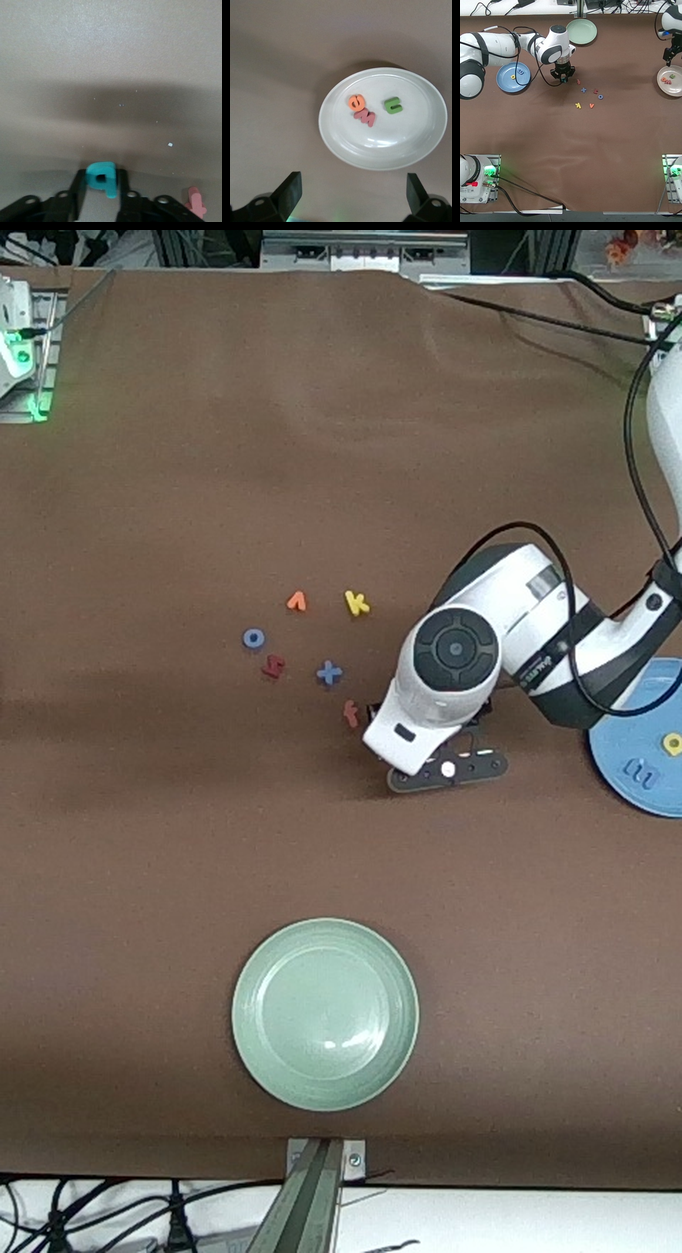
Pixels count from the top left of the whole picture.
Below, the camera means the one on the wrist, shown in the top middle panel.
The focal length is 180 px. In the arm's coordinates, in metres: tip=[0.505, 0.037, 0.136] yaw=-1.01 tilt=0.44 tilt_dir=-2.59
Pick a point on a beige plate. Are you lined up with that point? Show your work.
Beige plate: at (403, 139)
Spot straight below the gripper: (359, 105)
Error right in the picture ~ 0.075 m
Error up in the picture ~ -0.072 m
Picture right, in the arm's axes = (cos(yaw), sin(yaw)) = (cos(-1.01), sin(-1.01)) = (0.532, -0.847)
Picture up, in the arm's axes = (-sin(yaw), cos(yaw)) = (0.847, 0.532)
Move = error right * picture right + error up * picture up = 0.075 * (0.532, -0.847) + (-0.072) * (0.847, 0.532) = (-0.021, -0.102) m
Target = tip + move = (0.505, 0.037) + (-0.021, -0.102) = (0.484, -0.065) m
Distance to move = sqrt((-0.021)**2 + (-0.102)**2) = 0.104 m
Lined up (within 0.02 m)? 0.104 >= 0.02, so no
